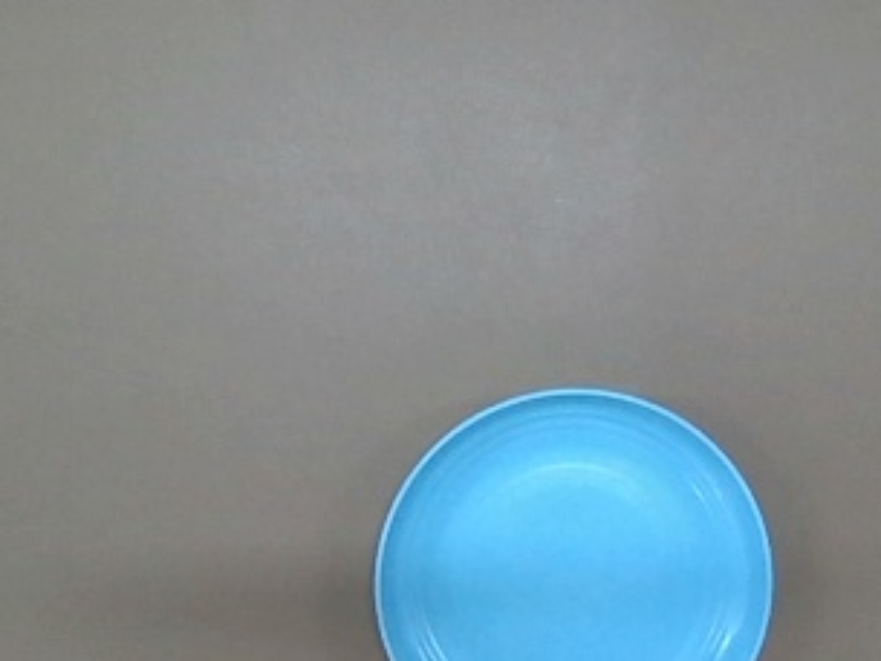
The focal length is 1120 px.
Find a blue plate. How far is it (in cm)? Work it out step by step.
Pixel: (573, 558)
Endpoints: (376, 583), (769, 583)
Apparent size = 769 − 376 = 393 px
True size ≈ 19.5 cm
Distance = focal length × true size ÷ apparent size = 1120 × 19.5 ÷ 393 = 55.6 cm
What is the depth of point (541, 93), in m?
0.556
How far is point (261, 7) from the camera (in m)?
0.551
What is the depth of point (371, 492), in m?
0.576
